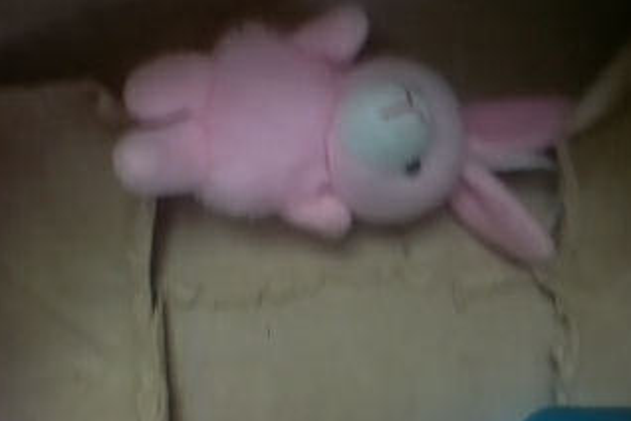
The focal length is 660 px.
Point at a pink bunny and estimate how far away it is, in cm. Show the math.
Position in the image: (258, 126)
Edge pixels: (126, 92), (546, 150)
Apparent span = √((546 - 126)² + (150 - 92)²) = 424 px
Physical span ≈ 10.1 cm
Distance from the camera = focal length × physical span / apparent span = 660 × 10.1 / 424 = 15.7 cm
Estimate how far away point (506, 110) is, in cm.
15.7
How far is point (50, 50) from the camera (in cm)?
17.1
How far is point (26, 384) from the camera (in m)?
0.17
